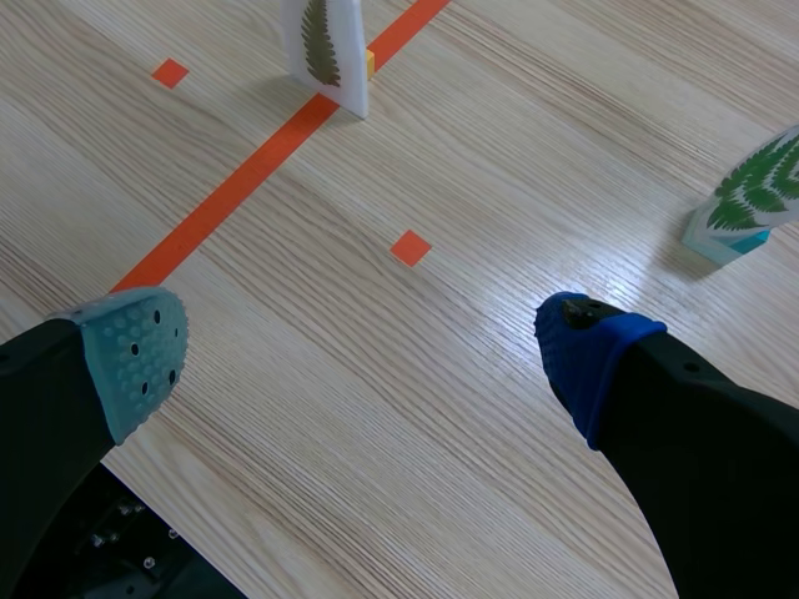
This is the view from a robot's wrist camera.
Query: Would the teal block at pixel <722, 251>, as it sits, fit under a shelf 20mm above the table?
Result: No.
